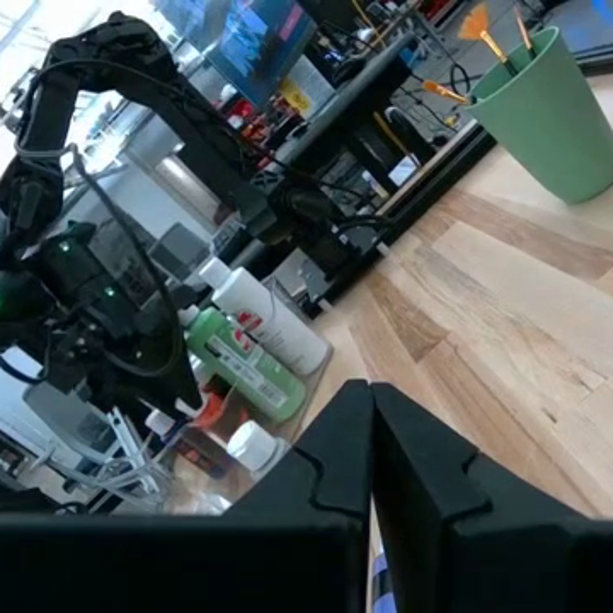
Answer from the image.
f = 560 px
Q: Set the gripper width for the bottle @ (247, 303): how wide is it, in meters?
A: A grasp on the bottle @ (247, 303) requires a jaw opening of about 0.049 meters.
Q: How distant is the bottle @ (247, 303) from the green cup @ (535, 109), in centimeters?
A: The distance separating the green cup @ (535, 109) and the bottle @ (247, 303) is roughly 33.5 centimeters.
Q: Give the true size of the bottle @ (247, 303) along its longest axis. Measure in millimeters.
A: The length of the bottle @ (247, 303) is about 170 millimeters.
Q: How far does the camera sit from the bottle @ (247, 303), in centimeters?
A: The bottle @ (247, 303) sits 59.9 centimeters from the camera.
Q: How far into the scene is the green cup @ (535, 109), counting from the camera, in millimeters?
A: The distance between the lens and the green cup @ (535, 109) is 410 millimeters.
